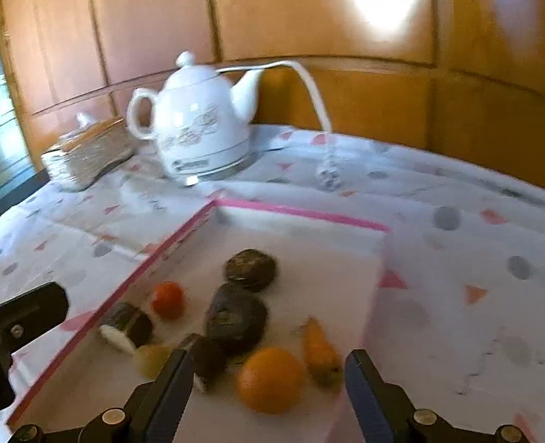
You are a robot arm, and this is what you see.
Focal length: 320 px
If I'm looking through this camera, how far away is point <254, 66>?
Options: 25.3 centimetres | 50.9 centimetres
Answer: 50.9 centimetres
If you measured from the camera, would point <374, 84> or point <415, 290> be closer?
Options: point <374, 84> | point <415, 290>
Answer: point <415, 290>
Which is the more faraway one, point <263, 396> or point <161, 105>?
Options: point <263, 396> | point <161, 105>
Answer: point <161, 105>
